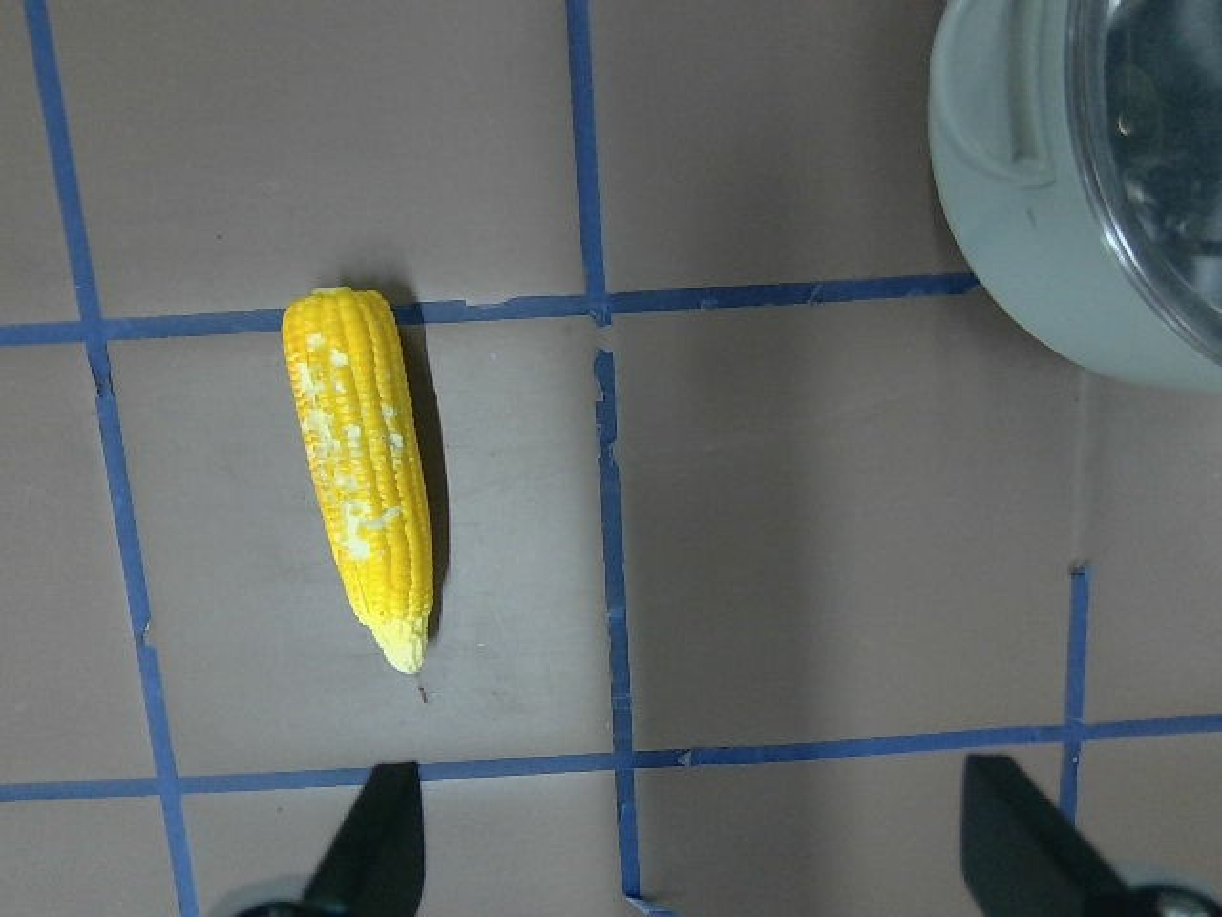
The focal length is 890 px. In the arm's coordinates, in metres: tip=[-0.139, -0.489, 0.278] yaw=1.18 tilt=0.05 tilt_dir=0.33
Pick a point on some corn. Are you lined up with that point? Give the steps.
Corn: at (340, 339)
Going straight down, the gripper lands at: (626, 492)
Offset right in the image ≈ -0.121 m
Offset up in the image ≈ 0.079 m
Image right, in the arm's axes = (cos(yaw), sin(yaw)) = (cos(1.18), sin(1.18)) = (0.381, 0.925)
Image up, in the arm's axes = (-sin(yaw), cos(yaw)) = (-0.925, 0.381)
Move = offset right × image right + offset up × image up = -0.121 × (0.381, 0.925) + 0.079 × (-0.925, 0.381) = (-0.119, -0.082) m
New position = tip + move = (-0.139, -0.489) + (-0.119, -0.082) = (-0.258, -0.571) m
Length of the move = √((-0.119)² + (-0.082)²) = 0.145 m
Lined up (within 0.02 m)? 0.145 ≥ 0.02, so no
